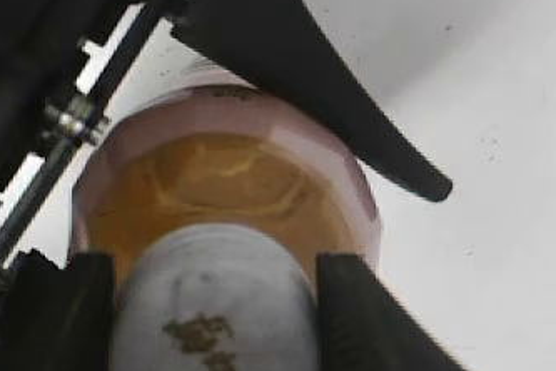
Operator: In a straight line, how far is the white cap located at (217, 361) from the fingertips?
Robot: Approximately 0.018 m.
